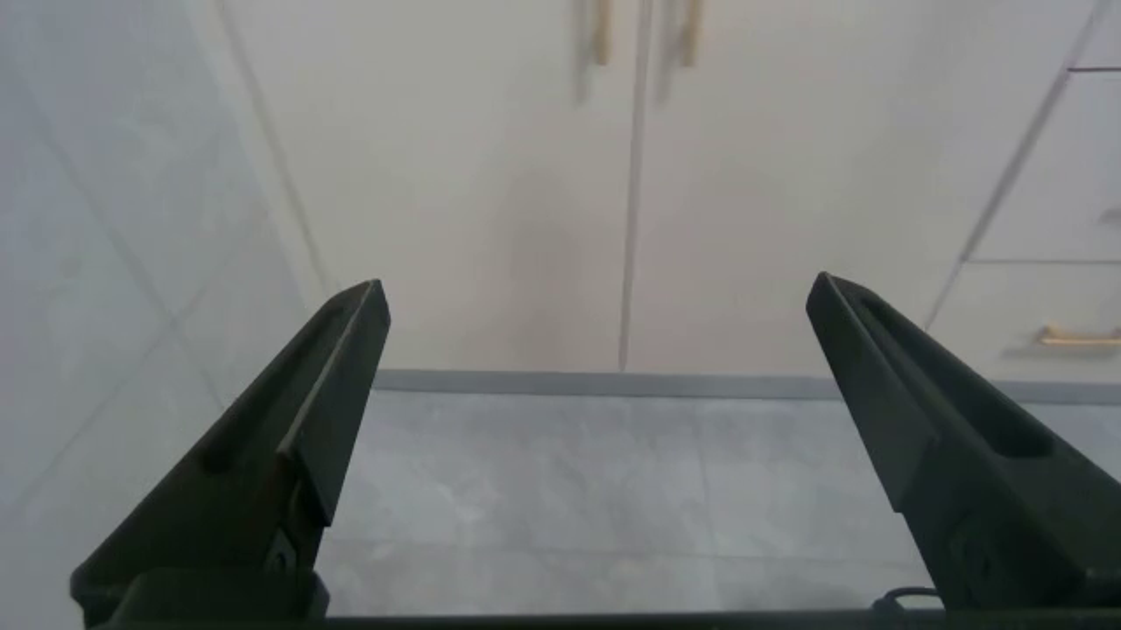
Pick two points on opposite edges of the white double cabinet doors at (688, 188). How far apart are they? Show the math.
Real size ~ 77.8 cm
Endpoints: (295, 188), (994, 188)
Apparent size = 994 - 295 = 699 px
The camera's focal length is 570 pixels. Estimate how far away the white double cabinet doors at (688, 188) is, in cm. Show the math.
Distance = focal length * real size / apparent size = 570 * 77.8 / 699 = 63.4 cm
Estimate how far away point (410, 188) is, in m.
0.644
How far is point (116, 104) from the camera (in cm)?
45.5
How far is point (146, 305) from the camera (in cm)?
49.1
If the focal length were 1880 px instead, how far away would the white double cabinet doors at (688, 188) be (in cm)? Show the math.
Distance = focal length * real size / apparent size = 1880 * 77.8 / 699 = 209.2 cm
